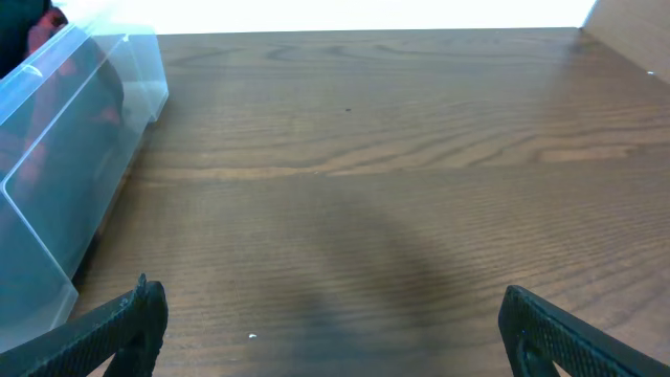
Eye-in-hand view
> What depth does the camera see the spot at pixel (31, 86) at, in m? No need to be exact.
around 0.19 m
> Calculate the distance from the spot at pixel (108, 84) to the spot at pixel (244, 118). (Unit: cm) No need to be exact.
around 14 cm
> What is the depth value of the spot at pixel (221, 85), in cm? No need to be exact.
around 43 cm
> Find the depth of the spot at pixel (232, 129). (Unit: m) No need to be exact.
around 0.37 m
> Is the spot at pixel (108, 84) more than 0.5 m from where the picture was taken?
no
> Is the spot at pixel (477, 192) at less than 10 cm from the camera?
no
